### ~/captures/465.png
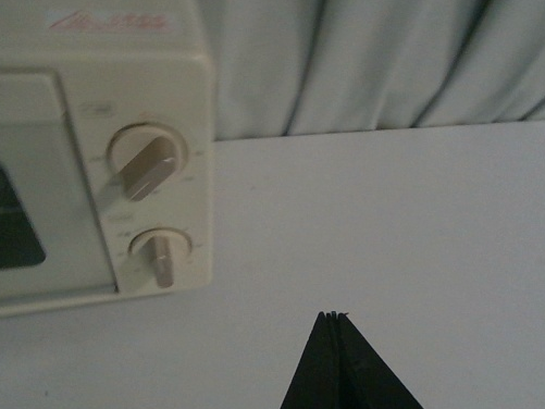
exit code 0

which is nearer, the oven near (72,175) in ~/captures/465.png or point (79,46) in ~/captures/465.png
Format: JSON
{"answer": "point (79,46) in ~/captures/465.png"}
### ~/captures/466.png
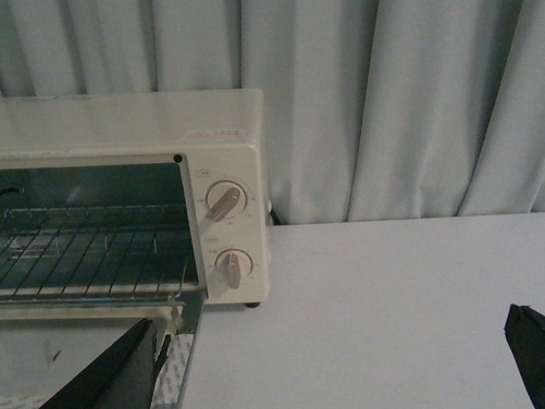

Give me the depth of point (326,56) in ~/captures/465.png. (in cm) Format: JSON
{"answer_cm": 41.6}
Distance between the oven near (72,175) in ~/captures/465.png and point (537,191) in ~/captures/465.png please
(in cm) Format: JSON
{"answer_cm": 48.0}
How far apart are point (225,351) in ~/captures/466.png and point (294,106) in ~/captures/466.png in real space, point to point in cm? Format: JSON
{"answer_cm": 30.2}
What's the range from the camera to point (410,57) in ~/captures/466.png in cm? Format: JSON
{"answer_cm": 51.5}
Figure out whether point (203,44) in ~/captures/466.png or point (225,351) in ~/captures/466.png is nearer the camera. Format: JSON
{"answer": "point (225,351) in ~/captures/466.png"}
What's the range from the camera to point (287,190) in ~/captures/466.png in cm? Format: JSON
{"answer_cm": 61.1}
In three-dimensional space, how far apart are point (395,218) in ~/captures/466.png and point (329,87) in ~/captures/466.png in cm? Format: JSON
{"answer_cm": 22.8}
